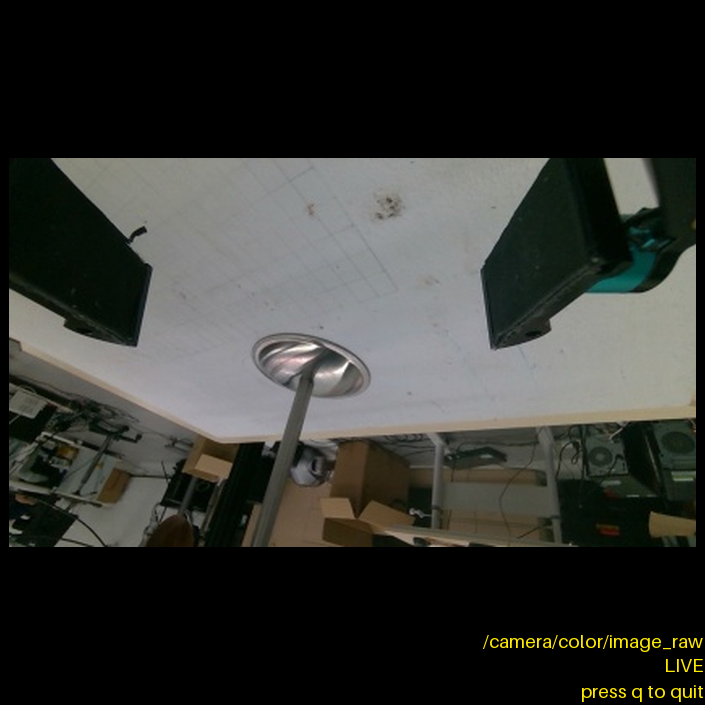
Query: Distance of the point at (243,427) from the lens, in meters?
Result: 0.707 metres
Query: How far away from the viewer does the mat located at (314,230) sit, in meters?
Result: 0.265 metres
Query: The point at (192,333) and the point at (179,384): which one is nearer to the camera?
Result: the point at (192,333)
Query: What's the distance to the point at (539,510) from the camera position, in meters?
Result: 1.734 metres
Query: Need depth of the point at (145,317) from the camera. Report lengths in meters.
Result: 0.416 metres
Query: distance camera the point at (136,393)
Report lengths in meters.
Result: 0.657 metres
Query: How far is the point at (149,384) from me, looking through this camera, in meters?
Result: 0.598 metres
